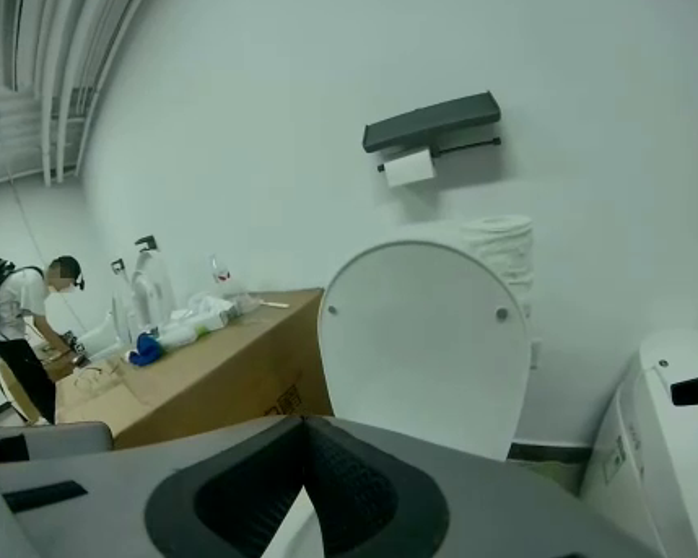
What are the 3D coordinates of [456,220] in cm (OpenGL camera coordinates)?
(26.1, 14.2, -58.5)

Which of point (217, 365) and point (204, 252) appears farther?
point (204, 252)

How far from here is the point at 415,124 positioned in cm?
48.2

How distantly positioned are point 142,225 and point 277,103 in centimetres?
147.0

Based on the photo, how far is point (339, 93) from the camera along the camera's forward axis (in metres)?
0.58

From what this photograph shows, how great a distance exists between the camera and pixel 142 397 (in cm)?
36.4

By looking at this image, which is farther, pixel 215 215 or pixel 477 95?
pixel 215 215

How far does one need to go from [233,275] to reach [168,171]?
686 millimetres

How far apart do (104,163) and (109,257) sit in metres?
1.33

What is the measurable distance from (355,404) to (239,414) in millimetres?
277

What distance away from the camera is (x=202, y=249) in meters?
1.09

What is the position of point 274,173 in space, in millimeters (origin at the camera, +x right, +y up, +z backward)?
(-236, 352, -753)

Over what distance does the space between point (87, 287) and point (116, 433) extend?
3.69 m

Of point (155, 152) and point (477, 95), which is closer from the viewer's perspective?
point (477, 95)

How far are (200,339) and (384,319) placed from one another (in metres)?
0.57

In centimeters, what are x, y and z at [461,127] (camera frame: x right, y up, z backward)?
(22.8, 29.7, -44.1)

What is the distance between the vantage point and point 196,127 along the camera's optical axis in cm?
83.0

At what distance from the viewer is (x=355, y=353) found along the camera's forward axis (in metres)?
0.46

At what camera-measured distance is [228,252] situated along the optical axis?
1.00 metres

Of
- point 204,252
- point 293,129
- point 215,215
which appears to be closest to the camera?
point 293,129

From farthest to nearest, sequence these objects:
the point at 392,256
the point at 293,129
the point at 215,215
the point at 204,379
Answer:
1. the point at 215,215
2. the point at 293,129
3. the point at 204,379
4. the point at 392,256

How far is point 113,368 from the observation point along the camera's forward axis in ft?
1.71

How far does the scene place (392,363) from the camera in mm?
421
